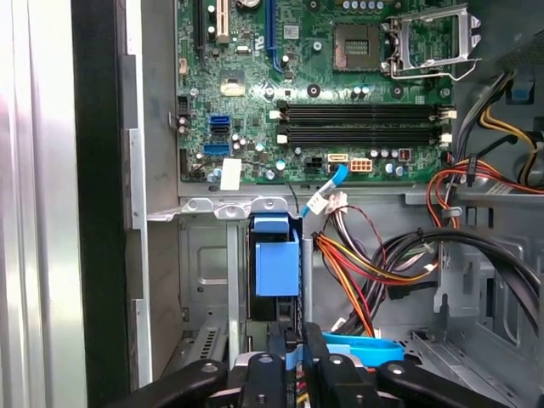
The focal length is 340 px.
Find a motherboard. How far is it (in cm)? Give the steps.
Location: (287, 89)
Endpoints: (178, 91), (450, 91)
Apparent span = 450 - 178 = 272 px
Real span ≈ 24.7 cm
Depth = focal length · real span / apparent span = 340 · 24.7 / 272 = 30.9 cm
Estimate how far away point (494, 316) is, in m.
0.318
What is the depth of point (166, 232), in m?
0.279
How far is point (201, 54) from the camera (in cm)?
29.1
